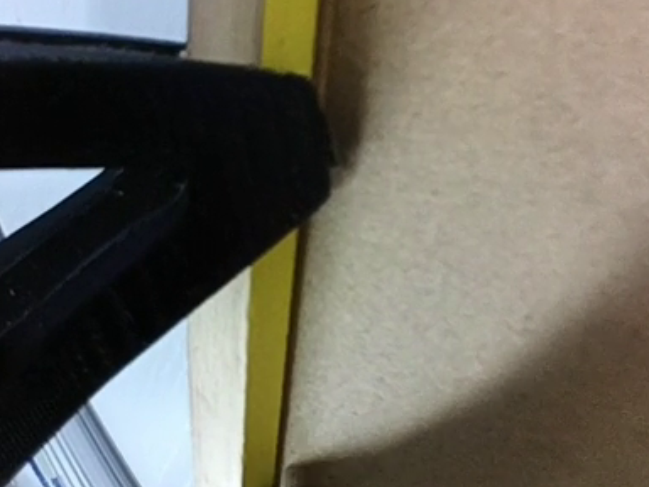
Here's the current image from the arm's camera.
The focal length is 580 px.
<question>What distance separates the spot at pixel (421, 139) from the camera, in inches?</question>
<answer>2.5 in, roughly.</answer>
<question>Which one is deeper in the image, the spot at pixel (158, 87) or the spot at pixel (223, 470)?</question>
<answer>The spot at pixel (223, 470) lies farther out.</answer>
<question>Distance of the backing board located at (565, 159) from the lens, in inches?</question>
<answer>Close to 2.0 in.</answer>
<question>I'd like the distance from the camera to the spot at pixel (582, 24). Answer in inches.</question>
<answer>Roughly 1.8 in.</answer>
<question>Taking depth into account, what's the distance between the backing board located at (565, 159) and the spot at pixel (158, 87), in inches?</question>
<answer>Estimated: 1.5 in.</answer>
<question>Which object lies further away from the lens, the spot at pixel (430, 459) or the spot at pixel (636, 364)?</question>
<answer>Looks like the spot at pixel (430, 459).</answer>
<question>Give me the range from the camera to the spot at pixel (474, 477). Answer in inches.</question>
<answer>That's 2.8 in.</answer>
